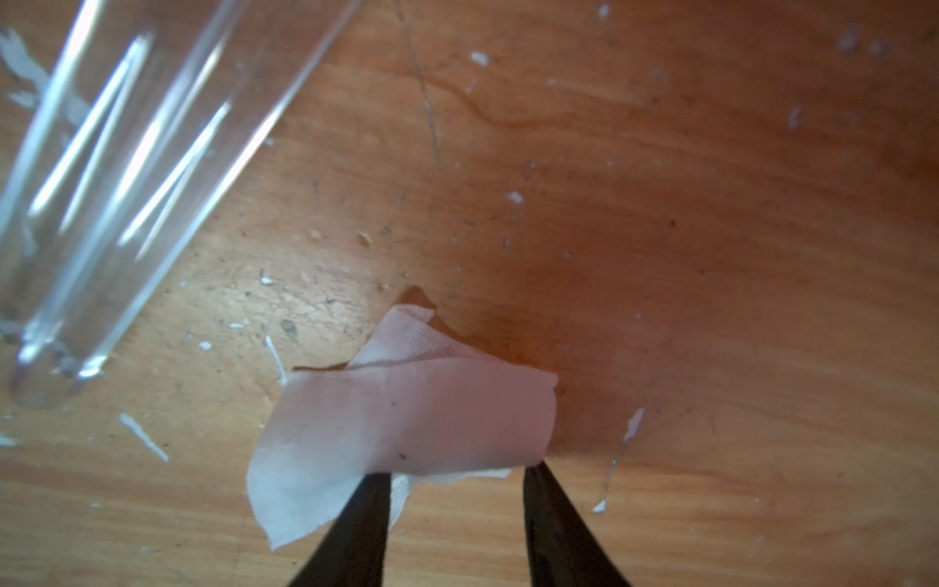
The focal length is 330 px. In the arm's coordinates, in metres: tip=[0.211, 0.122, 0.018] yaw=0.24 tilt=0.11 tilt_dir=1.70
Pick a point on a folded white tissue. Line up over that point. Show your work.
Folded white tissue: at (406, 416)
Where the gripper would land: (461, 448)
Error right in the image ≈ -0.014 m
Error up in the image ≈ 0.022 m
Image right, in the arm's axes = (cos(yaw), sin(yaw)) = (cos(0.24), sin(0.24)) = (0.971, 0.238)
Image up, in the arm's axes = (-sin(yaw), cos(yaw)) = (-0.238, 0.971)
Move = error right · image right + error up · image up = -0.014 · (0.971, 0.238) + 0.022 · (-0.238, 0.971) = (-0.019, 0.018) m
Target = tip + move = (0.211, 0.122) + (-0.019, 0.018) = (0.192, 0.140) m
Distance to move = √((-0.019)² + 0.018²) = 0.026 m
Lined up already (within 0.02 m)? 0.026 ≥ 0.02, so no
